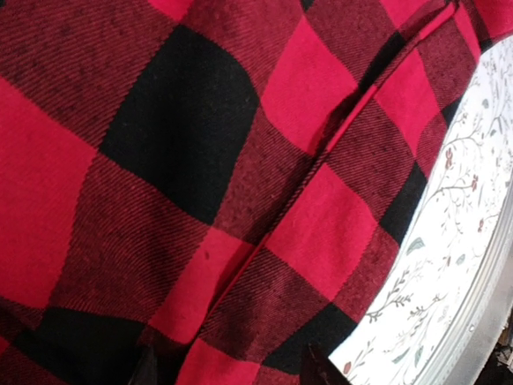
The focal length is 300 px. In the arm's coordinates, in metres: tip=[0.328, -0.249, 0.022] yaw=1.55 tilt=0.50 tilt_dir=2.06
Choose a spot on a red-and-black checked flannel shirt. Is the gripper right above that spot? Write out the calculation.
Red-and-black checked flannel shirt: pixel (189, 178)
Where the gripper would land: (220, 348)
Error right in the picture: about -0.010 m
Error up in the picture: about 0.062 m
Picture right, in the arm's axes = (cos(yaw), sin(yaw)) = (cos(1.55), sin(1.55)) = (0.021, 1.000)
Picture up, in the arm's axes = (-sin(yaw), cos(yaw)) = (-1.000, 0.021)
Move = error right * picture right + error up * picture up = -0.010 * (0.021, 1.000) + 0.062 * (-1.000, 0.021) = (-0.062, -0.009) m
New position = tip + move = (0.328, -0.249) + (-0.062, -0.009) = (0.266, -0.258) m
Length of the move = sqrt((-0.062)^2 + (-0.009)^2) = 0.063 m
Lined up (within 0.02 m)? 0.063 >= 0.02, so no
